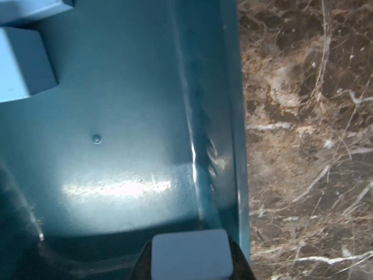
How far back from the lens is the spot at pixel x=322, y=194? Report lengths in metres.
Approximately 0.189 metres.
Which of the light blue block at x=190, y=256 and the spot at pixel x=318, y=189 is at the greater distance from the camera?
The more distant is the spot at pixel x=318, y=189.
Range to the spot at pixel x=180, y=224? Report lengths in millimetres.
About 181 millimetres.
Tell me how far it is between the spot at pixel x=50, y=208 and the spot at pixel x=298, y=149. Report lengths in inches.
Somewhere around 7.7 inches.
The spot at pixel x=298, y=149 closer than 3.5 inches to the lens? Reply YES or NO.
NO
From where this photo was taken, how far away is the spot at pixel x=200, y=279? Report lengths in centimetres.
It's roughly 7.3 centimetres from the lens.
